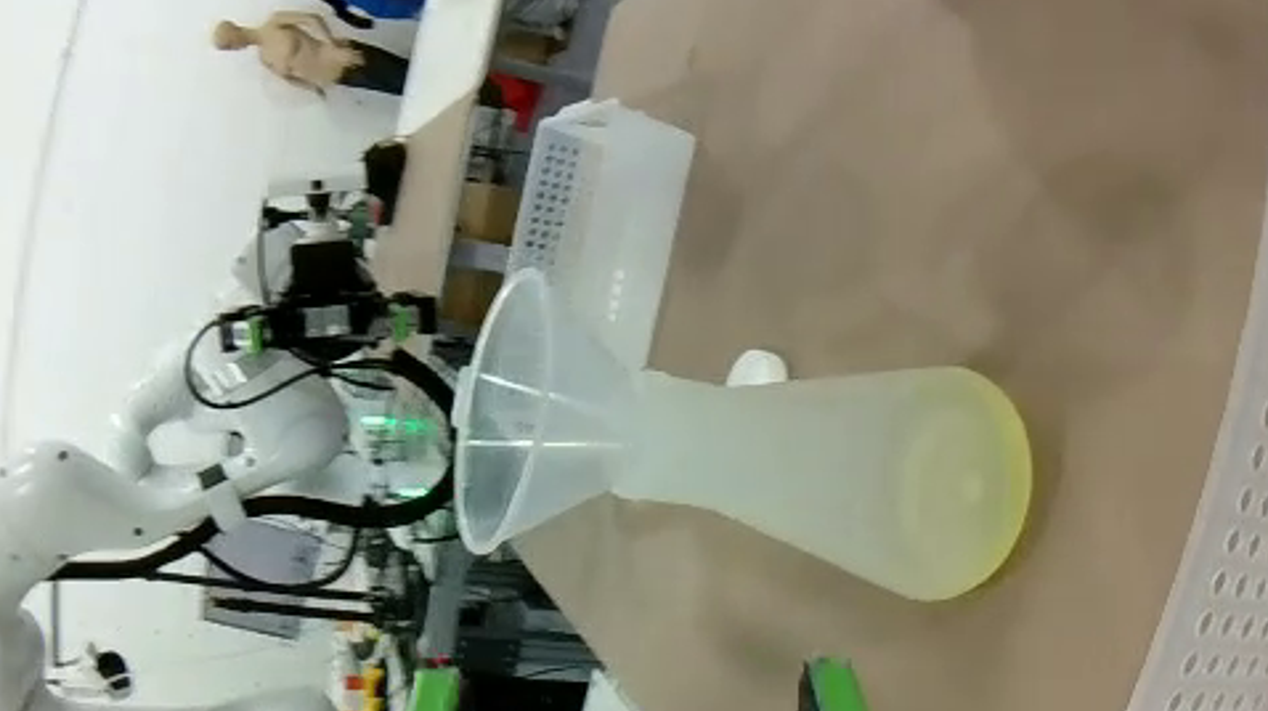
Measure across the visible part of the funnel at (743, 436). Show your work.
Actual span ≈ 23.1 cm
Opposite edges: (460, 406), (1030, 468)
Span in pixels = sqrt((1030 - 460)^2 + (468 - 406)^2) = 573 px
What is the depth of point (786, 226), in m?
0.586
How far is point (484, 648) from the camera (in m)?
2.118
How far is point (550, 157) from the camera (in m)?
0.868
